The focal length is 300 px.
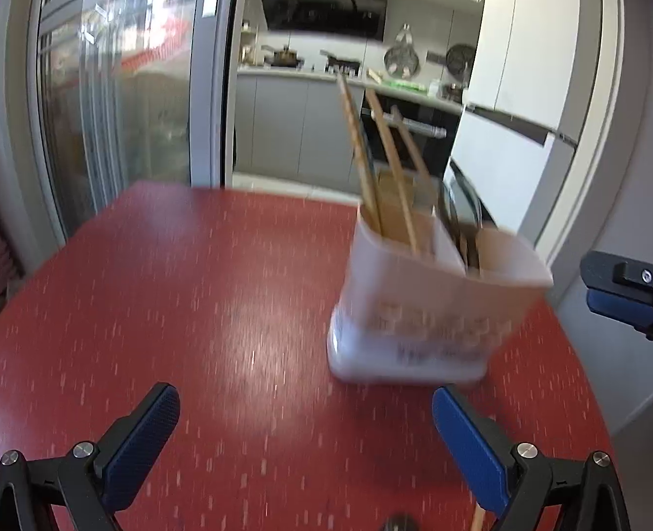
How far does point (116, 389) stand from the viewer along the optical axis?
0.190 meters

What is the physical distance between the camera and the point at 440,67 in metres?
1.794

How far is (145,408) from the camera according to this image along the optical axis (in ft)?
0.250

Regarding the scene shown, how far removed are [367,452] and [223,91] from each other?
574 millimetres

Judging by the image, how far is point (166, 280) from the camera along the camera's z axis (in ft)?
1.005

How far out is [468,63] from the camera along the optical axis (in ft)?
5.620

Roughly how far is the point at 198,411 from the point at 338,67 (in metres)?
2.143

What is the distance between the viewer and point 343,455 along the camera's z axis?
18.8 cm

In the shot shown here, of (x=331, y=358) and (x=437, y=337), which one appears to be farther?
(x=331, y=358)

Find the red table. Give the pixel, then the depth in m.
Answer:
(184, 296), 0.292 m

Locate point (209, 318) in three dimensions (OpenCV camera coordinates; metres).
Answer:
(-0.112, 0.049, 0.274)

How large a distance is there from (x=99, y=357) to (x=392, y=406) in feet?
0.862

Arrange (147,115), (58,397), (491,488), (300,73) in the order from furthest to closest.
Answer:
(300,73) → (147,115) → (58,397) → (491,488)

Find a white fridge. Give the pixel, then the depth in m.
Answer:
(529, 108), 0.538 m

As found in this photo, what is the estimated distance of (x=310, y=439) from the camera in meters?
0.195

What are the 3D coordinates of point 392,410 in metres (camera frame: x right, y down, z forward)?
(0.056, 0.117, 0.225)

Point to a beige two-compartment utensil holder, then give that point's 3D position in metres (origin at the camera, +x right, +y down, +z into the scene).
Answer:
(436, 306), at (0.073, 0.025, 0.190)

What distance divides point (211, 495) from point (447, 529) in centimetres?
16.9

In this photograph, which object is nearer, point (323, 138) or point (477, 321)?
point (477, 321)

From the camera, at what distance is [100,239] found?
0.351 metres
